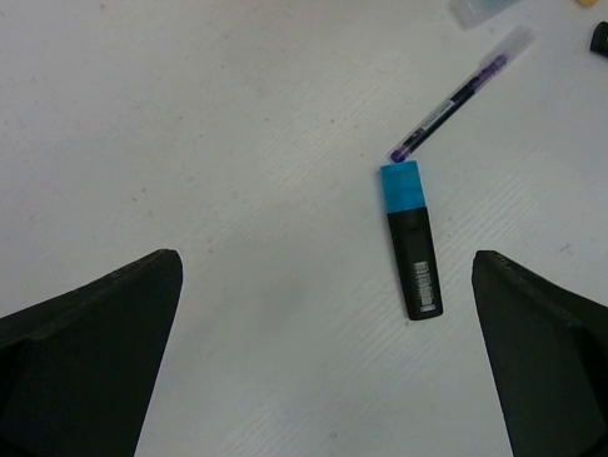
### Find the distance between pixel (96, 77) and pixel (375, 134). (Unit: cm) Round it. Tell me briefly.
~19 centimeters

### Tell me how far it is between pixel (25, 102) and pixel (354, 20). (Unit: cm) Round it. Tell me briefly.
Straight line: 22 centimeters.

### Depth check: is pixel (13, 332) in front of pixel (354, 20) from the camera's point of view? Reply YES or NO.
YES

